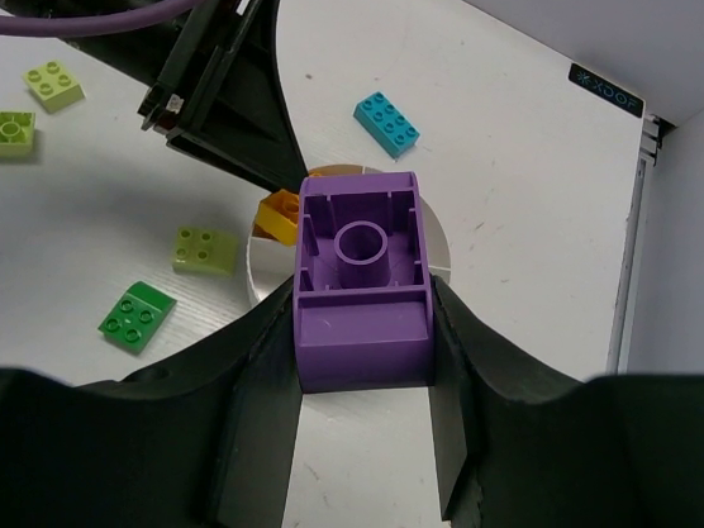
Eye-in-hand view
<question>If the camera may only move in a straight line, which of the green brick @ (143, 307) or the purple lego @ (362, 293) is the shorter trip to bump?</question>
<answer>the purple lego</answer>
<question>Viewed in portrait after an anticlockwise quarter-turn, does the green brick @ (143, 307) lie toward the bottom or top?</question>
<answer>bottom</answer>
<question>If some code reports x(the green brick @ (143, 307)) < x(the purple lego @ (362, 293)) for this photo, which way across the image, right or left, does its x-axis run?</question>
<answer>right</answer>
<question>Moving at the same steady speed straight from the camera, which could the gripper reach first, the purple lego @ (362, 293) or the green brick @ (143, 307)?</question>
<answer>the purple lego</answer>
